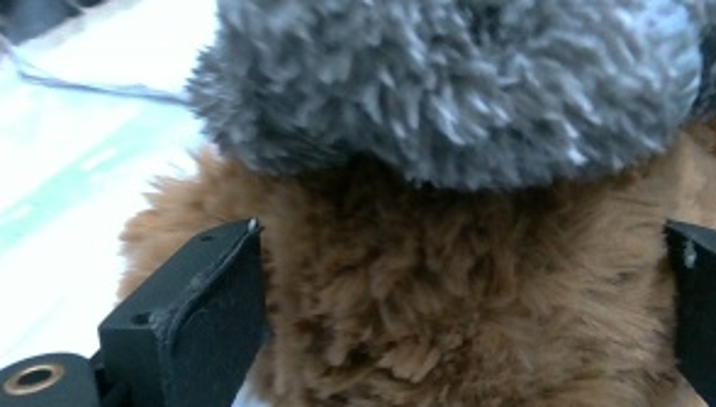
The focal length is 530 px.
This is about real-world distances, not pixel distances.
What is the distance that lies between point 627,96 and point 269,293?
0.210 feet

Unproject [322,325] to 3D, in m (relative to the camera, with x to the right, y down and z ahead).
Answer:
(-0.006, 0.020, 0.087)

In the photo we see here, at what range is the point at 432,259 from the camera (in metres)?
0.096

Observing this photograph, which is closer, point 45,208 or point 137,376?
point 137,376

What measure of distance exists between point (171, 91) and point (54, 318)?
16.9cm

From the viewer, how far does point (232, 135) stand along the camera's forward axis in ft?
0.295

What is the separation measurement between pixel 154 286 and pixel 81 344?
16.7cm

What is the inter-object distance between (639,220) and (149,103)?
32.8cm

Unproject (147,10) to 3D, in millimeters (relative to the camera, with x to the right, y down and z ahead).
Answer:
(-175, -161, 465)

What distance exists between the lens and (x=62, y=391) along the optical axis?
0.200 ft

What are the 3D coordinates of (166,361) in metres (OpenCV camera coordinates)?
(-0.023, 0.019, 0.065)

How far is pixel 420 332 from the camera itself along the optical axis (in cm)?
9.6

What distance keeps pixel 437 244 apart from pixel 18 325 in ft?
0.663

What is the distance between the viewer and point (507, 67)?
0.071 meters

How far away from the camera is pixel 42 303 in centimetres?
23.2

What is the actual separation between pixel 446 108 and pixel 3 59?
0.395 meters

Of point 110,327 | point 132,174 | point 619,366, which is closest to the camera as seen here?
point 110,327

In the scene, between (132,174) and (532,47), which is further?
(132,174)

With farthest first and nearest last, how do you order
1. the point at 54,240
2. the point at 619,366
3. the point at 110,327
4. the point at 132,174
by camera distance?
1. the point at 132,174
2. the point at 54,240
3. the point at 619,366
4. the point at 110,327

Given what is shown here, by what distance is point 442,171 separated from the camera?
0.249 feet

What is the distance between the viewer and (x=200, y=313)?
7.2 centimetres

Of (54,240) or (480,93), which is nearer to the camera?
(480,93)

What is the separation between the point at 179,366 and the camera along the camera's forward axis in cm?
6.7
